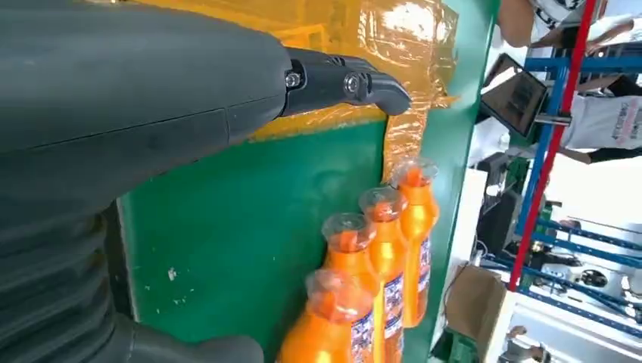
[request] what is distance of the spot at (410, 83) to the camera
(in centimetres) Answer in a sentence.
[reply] The picture puts the spot at (410, 83) at a depth of 48.1 cm.
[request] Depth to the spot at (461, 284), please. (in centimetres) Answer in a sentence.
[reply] From the lens, the spot at (461, 284) is about 100.0 cm away.
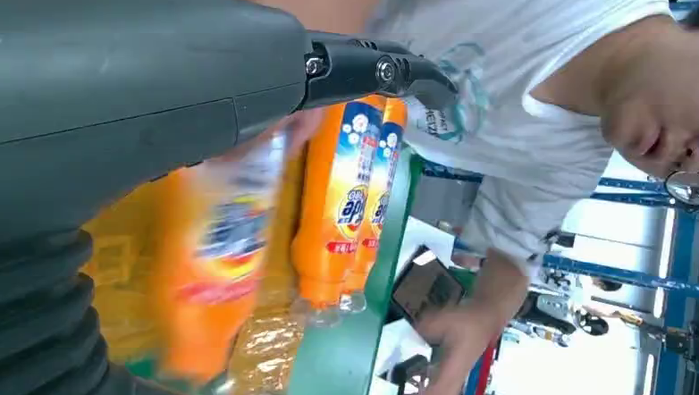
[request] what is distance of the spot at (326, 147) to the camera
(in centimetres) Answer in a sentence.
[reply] The picture puts the spot at (326, 147) at a depth of 40.8 cm.
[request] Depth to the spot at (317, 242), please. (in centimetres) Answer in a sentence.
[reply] From the lens, the spot at (317, 242) is about 42.4 cm away.
